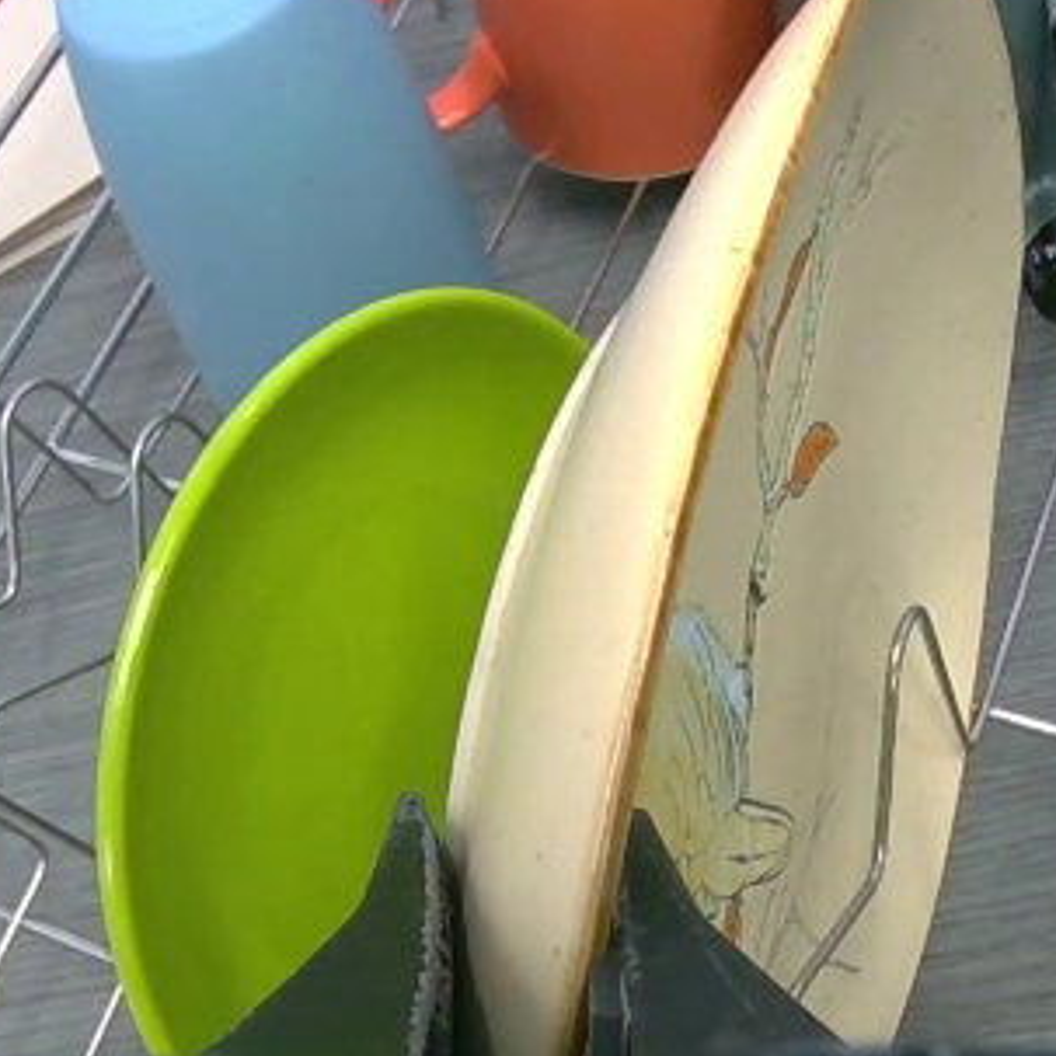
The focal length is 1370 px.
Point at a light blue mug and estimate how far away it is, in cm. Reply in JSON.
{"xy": [266, 141], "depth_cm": 24.9}
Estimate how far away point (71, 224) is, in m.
0.407
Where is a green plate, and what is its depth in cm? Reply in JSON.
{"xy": [297, 646], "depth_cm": 20.0}
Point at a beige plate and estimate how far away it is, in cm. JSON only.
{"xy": [768, 465], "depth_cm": 18.0}
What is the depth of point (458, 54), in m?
0.411
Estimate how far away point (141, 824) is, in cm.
17.6
